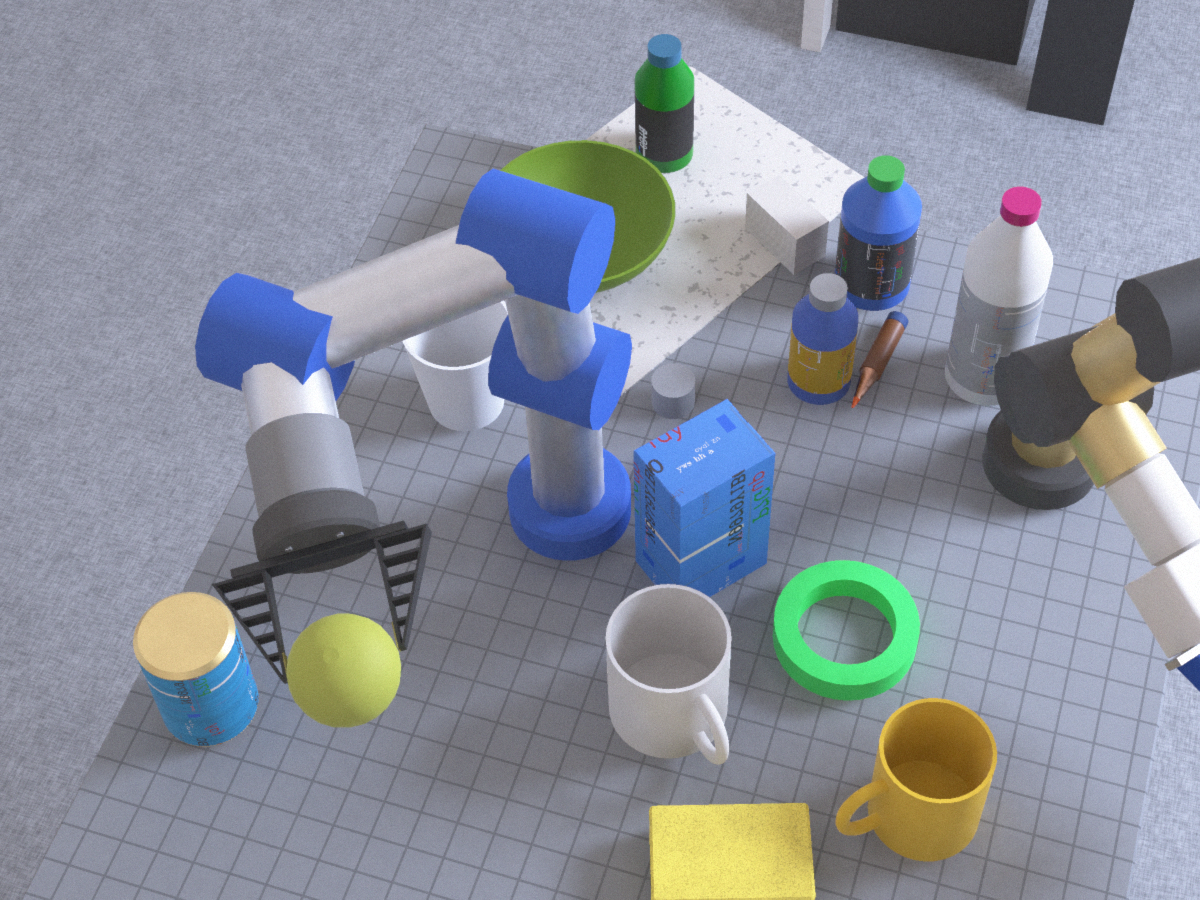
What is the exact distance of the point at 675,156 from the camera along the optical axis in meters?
1.81

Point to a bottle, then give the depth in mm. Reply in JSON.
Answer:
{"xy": [878, 236], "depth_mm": 1651}

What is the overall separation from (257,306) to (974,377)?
0.64 metres

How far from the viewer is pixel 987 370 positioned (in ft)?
5.34

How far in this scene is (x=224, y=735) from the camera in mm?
1483

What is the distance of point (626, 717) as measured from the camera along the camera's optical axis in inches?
57.20

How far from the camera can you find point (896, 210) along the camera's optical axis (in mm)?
1643

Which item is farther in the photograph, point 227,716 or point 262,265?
point 262,265

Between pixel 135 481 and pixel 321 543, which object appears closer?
pixel 321 543

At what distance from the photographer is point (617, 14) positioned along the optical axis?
3.27m

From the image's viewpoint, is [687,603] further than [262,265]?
No

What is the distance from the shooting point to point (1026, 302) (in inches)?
61.37

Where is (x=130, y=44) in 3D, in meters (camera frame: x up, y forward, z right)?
(0.671, 3.263, -0.777)

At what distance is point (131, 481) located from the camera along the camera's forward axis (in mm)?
2740

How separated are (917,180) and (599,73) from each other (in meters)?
0.55

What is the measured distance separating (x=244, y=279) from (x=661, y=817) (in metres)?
0.48

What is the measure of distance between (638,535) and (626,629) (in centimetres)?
10.0

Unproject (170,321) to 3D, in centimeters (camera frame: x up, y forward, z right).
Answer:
(19.0, 290.9, -63.4)
